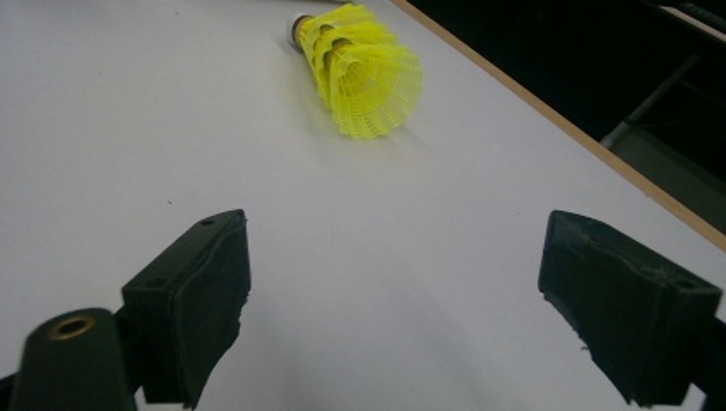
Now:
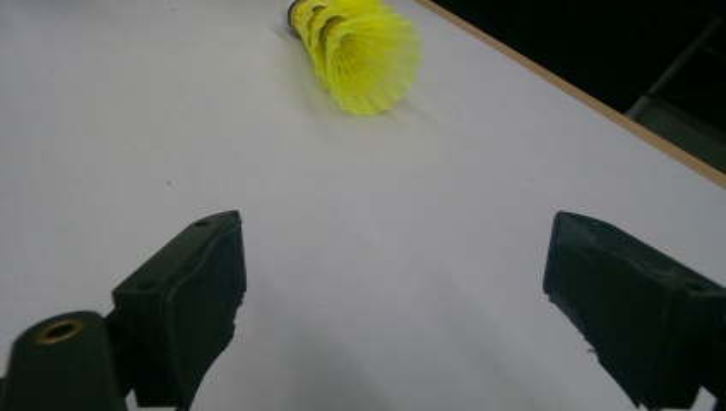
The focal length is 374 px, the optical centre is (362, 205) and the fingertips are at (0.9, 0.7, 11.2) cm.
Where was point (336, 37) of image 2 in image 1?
[342, 63]
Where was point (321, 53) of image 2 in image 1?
[324, 75]
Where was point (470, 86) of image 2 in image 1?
[464, 112]
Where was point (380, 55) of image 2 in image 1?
[382, 80]
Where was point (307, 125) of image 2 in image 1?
[307, 146]
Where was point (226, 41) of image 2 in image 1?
[230, 52]
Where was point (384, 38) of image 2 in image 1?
[387, 64]
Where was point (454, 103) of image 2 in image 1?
[449, 130]
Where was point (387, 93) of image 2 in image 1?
[387, 118]
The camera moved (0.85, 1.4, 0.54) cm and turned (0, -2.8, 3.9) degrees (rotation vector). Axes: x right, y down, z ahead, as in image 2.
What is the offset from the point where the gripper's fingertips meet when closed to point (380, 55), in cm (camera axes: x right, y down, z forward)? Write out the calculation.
Same point in image 1: (382, 80)
Lens distortion: small
With the camera's turn undone = (382, 80) rotated by (0, 2.8, -3.9) degrees = (392, 78)
Parallax in y = 78 − 55 = 23 px
Pixels from centre = 78 − 205 = -127 px
Depth = (focal length × move down − pixels from centre × move ahead) ÷ parallax = (374 × 1.4 − (-127) × 0.54) ÷ 23 = (523.6 − (-68.58)) ÷ 23 = 592.18 ÷ 23 = 25.7 cm
Right of the camera = (x − centre x) × depth ÷ focal length = (380 − 362) × 25.7 ÷ 374 = 1.2 cm
Down from the camera = (y − centre y) × depth ÷ focal length = (55 − 205) × 25.7 ÷ 374 = -10.3 cm
From the fingertips = (right, down, depth) − fingertips = (1.2, -10.3, 25.7) − (0.9, 0.7, 11.2) = (0.3, -11.0, 14.5) cm
Is that point where the fingertips would close? no
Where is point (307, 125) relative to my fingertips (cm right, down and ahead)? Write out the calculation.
Same point in image 1: (307, 146)
Lens distortion: small
With the camera's turn undone = (307, 146) rotated by (0, 2.8, -3.9) degrees = (322, 150)
Parallax in y = 150 − 125 = 25 px
Pixels from centre = 150 − 205 = -55 px
Depth = (focal length × move down − pixels from centre × move ahead) ÷ parallax = (374 × 1.4 − (-55) × 0.54) ÷ 25 = (523.6 − (-29.7)) ÷ 25 = 553.3 ÷ 25 = 22.1 cm
Right of the camera = (x − centre x) × depth ÷ focal length = (307 − 362) × 22.1 ÷ 374 = -3.2 cm
Down from the camera = (y − centre y) × depth ÷ focal length = (125 − 205) × 22.1 ÷ 374 = -4.7 cm
From the fingertips = (right, down, depth) − fingertips = (-3.2, -4.7, 22.1) − (0.9, 0.7, 11.2) = (-4.1, -5.4, 10.9) cm
Is that point where the fingertips would close? no
